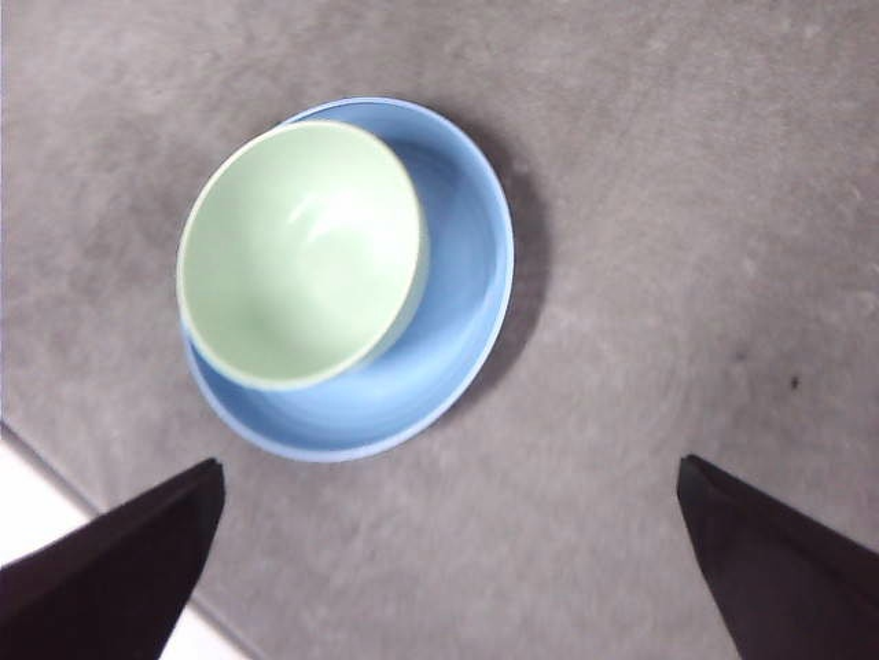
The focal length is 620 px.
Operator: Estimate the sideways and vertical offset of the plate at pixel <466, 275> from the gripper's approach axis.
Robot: right 8 mm, down 20 mm
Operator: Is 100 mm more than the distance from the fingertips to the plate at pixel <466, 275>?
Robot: no
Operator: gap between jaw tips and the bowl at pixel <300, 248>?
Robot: 260 mm
